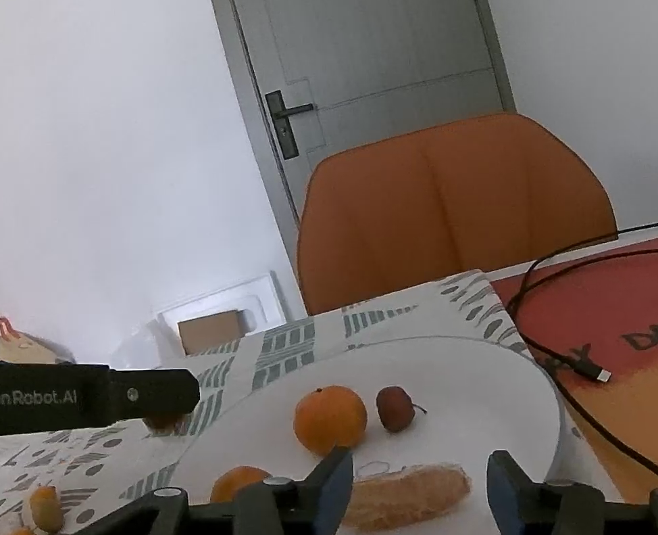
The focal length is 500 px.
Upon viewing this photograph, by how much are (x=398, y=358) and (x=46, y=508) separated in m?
0.282

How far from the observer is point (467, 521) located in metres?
0.180

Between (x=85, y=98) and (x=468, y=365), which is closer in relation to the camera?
(x=468, y=365)

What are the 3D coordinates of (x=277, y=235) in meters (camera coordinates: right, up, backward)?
(-0.178, 0.114, -1.750)

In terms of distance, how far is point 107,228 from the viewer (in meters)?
1.754

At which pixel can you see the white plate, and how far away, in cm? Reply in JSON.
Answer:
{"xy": [538, 427], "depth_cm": 19.8}

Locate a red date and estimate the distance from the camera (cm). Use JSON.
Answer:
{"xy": [393, 408], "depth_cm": 27.6}

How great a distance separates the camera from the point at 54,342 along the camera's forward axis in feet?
6.108

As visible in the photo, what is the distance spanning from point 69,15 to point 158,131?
645mm

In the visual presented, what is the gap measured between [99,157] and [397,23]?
3.718ft

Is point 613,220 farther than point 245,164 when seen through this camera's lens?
No

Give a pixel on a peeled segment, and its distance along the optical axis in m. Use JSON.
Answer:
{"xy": [413, 496], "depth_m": 0.196}

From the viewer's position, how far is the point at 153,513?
8.1 centimetres

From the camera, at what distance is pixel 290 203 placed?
67.37 inches

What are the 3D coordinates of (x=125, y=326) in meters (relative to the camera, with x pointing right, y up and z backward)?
(-0.793, -0.202, -1.839)

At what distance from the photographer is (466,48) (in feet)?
5.158

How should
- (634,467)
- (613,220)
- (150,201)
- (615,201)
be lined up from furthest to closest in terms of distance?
(150,201)
(615,201)
(613,220)
(634,467)

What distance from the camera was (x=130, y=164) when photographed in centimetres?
170.0

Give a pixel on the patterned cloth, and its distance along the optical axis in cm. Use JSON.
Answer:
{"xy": [86, 467], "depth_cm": 36.0}

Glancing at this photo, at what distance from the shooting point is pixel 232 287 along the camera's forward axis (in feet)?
5.886

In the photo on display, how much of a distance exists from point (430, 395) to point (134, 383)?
0.180m
